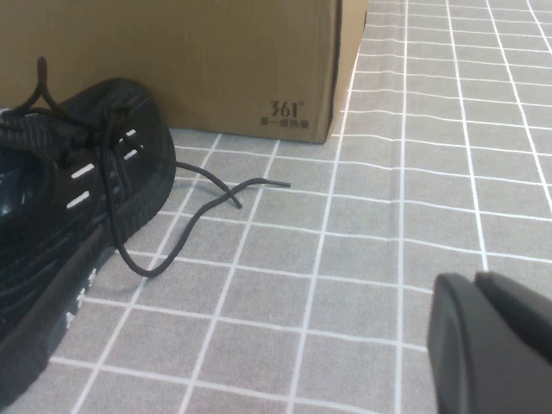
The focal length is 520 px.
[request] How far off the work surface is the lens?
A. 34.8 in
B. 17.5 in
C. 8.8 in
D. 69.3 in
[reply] C
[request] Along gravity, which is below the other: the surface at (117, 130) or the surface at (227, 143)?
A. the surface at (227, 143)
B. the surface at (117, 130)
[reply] A
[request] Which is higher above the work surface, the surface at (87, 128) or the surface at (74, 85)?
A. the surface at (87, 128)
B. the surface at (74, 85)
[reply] A
